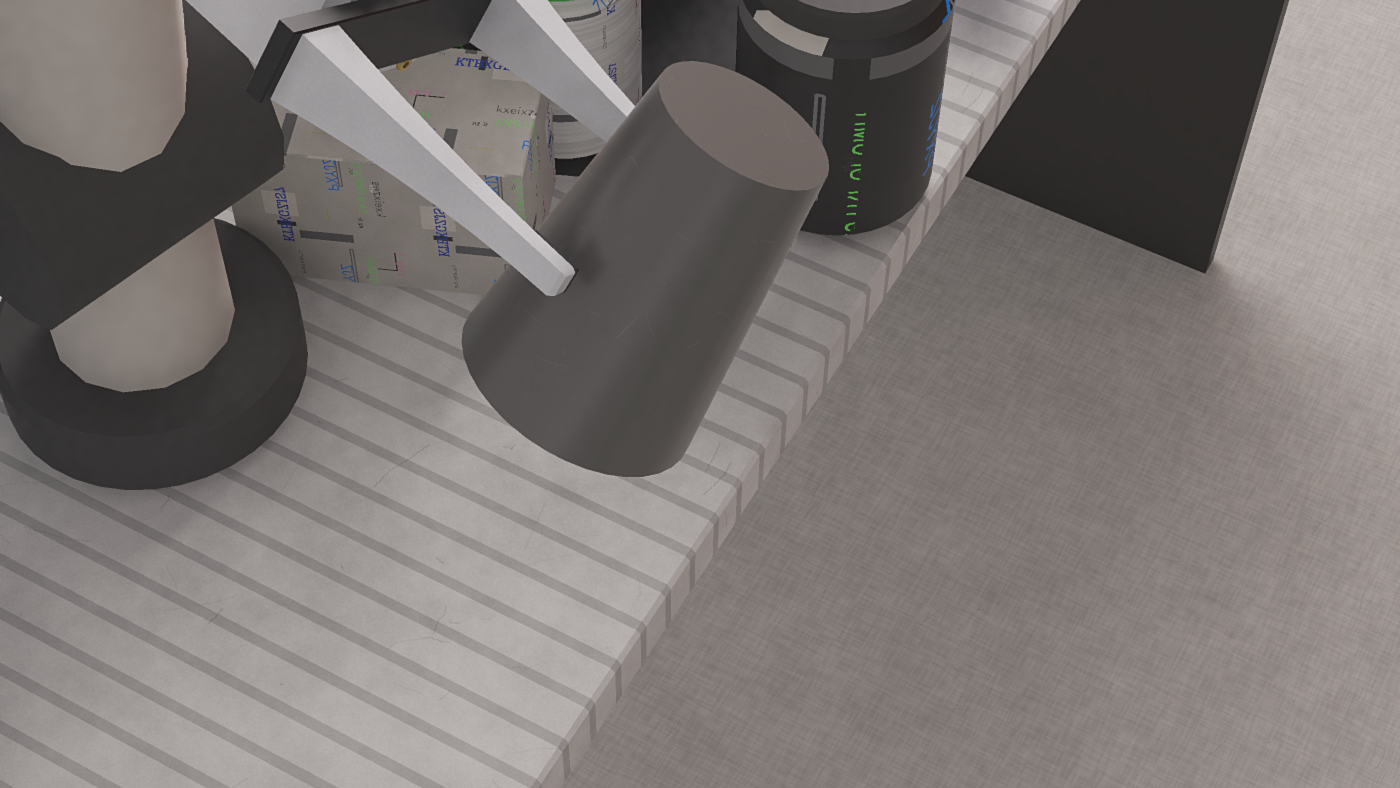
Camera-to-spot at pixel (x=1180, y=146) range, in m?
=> About 1.919 m.
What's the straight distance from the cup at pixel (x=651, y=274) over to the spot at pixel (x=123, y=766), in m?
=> About 0.391 m.
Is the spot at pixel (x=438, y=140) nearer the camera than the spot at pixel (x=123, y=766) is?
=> Yes.
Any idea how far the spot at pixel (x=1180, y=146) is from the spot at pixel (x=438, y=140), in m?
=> About 1.426 m.
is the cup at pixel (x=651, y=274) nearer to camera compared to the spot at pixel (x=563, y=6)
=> Yes.
